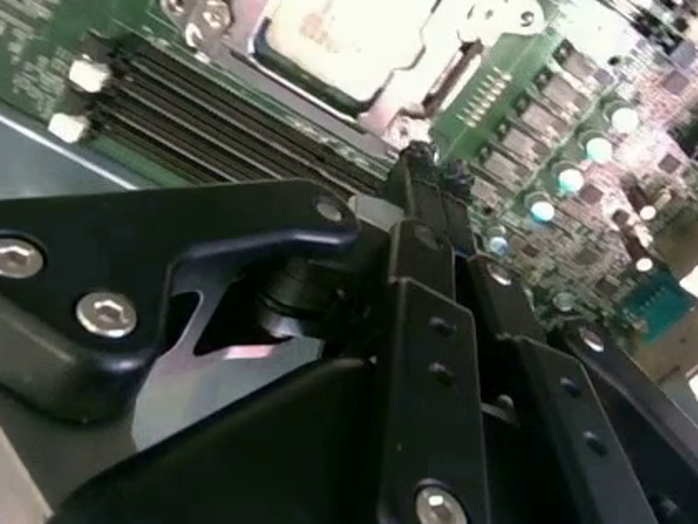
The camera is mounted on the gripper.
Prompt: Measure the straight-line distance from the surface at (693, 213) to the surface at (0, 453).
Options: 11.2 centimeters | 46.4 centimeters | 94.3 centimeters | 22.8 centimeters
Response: 22.8 centimeters

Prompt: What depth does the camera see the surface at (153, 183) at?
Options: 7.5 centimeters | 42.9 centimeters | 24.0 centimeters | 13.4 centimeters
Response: 24.0 centimeters

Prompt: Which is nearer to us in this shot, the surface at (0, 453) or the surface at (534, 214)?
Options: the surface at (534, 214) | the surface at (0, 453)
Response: the surface at (0, 453)

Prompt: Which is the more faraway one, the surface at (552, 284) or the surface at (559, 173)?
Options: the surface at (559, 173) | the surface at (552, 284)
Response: the surface at (552, 284)

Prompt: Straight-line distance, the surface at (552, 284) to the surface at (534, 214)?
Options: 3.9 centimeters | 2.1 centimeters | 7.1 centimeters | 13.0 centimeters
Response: 3.9 centimeters

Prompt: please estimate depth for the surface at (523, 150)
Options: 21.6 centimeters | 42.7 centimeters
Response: 21.6 centimeters

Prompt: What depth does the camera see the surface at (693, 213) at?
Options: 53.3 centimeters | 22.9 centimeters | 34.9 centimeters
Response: 22.9 centimeters

